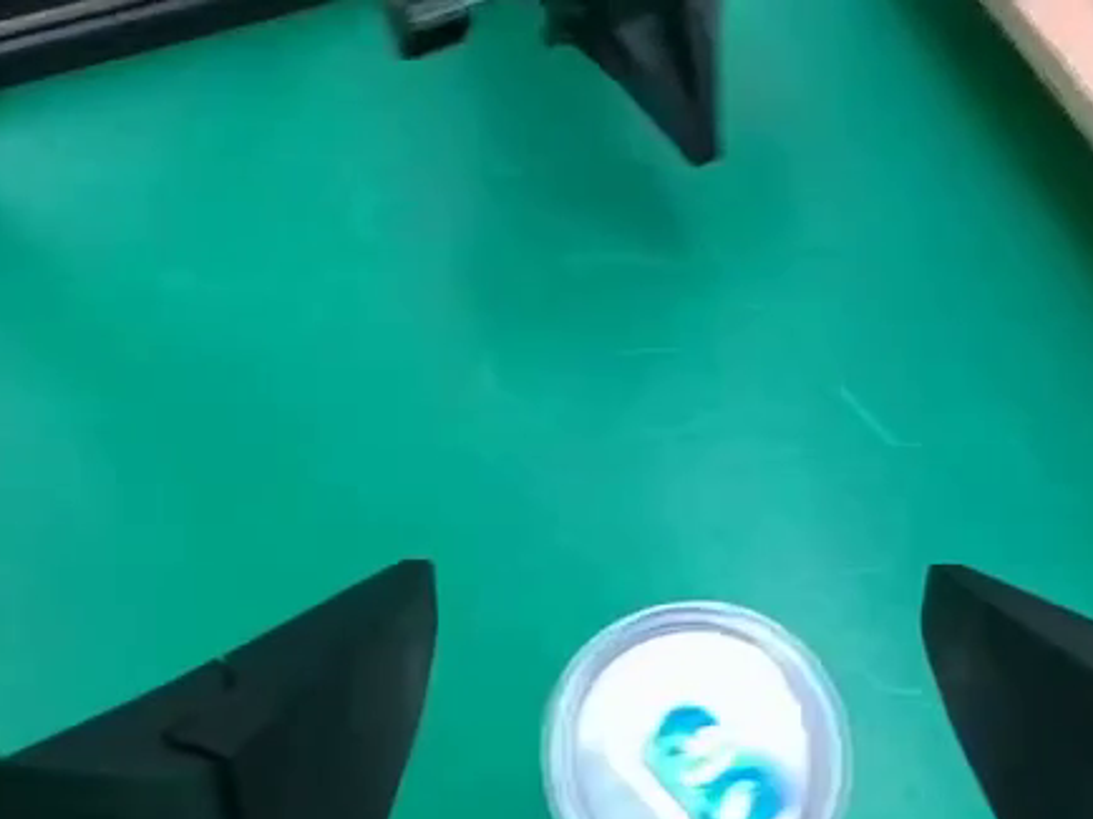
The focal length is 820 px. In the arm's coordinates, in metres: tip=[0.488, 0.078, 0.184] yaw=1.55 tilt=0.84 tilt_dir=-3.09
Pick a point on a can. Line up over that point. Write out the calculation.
Can: at (696, 747)
Where the gripper would land: (689, 673)
Gap right in the picture ≈ 0.001 m
Gap up in the picture ≈ -0.013 m
Picture right, in the arm's axes = (cos(yaw), sin(yaw)) = (cos(1.55), sin(1.55)) = (0.021, 1.000)
Picture up, in the arm's axes = (-sin(yaw), cos(yaw)) = (-1.000, 0.021)
Move = gap right × picture right + gap up × picture up = 0.001 × (0.021, 1.000) + (-0.013) × (-1.000, 0.021) = (0.013, 0.001) m
Goal = tip + move = (0.488, 0.078) + (0.013, 0.001) = (0.501, 0.079) m
Distance to move = √(0.013² + 0.001²) = 0.013 m
Lined up already (within 0.02 m)? 0.013 < 0.02, so yes
